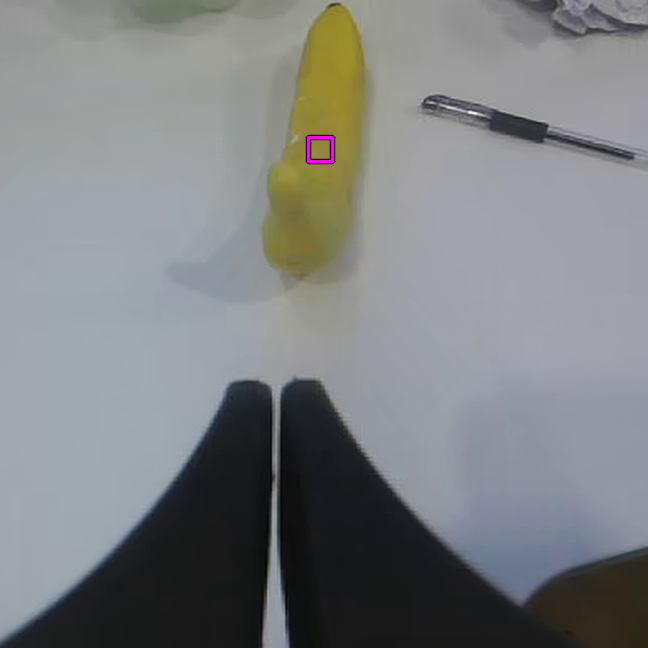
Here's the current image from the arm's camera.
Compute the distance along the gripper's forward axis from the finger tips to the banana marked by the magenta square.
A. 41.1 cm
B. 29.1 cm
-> B
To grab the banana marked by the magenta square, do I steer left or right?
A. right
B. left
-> A
